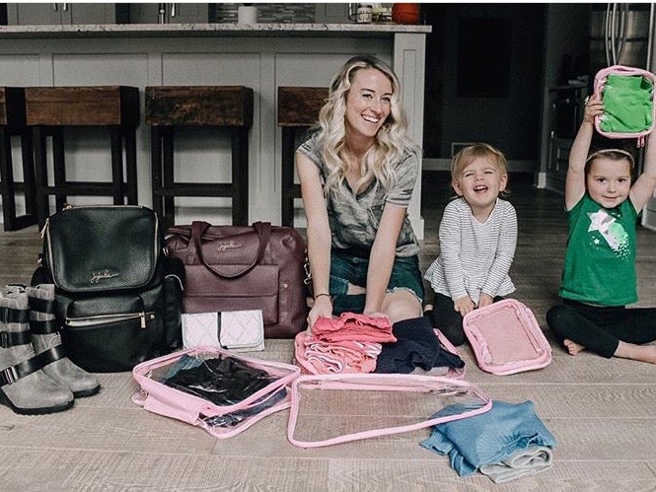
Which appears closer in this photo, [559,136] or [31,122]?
[31,122]

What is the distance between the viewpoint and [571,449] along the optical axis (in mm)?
1436

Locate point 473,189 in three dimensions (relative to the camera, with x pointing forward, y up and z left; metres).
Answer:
(2.20, 0.17, -0.44)

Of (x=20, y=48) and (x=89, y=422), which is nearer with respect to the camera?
(x=89, y=422)

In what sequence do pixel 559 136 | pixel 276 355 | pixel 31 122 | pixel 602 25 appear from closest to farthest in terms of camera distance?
1. pixel 276 355
2. pixel 31 122
3. pixel 602 25
4. pixel 559 136

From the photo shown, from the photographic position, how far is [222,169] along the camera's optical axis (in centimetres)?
419

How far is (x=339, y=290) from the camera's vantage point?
2.31 meters

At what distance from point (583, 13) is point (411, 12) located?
3.84m

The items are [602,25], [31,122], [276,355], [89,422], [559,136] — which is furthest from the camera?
[559,136]

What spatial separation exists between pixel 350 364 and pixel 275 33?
2522mm

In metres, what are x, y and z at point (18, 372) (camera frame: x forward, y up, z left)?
(1.61, -0.28, 0.68)

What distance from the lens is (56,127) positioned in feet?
13.4

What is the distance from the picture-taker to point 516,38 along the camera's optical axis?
8819mm

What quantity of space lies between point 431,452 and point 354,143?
106cm

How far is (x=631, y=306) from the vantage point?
2.56m

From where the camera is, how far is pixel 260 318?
2.04 meters

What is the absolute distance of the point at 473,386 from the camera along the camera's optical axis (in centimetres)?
169

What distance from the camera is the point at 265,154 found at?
13.6ft

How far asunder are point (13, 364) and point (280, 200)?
2639 mm

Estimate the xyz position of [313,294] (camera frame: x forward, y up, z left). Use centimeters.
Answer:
(224, -15, 5)

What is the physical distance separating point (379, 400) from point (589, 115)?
100 centimetres

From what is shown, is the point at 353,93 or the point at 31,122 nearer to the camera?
the point at 353,93

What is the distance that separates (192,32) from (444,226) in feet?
7.15
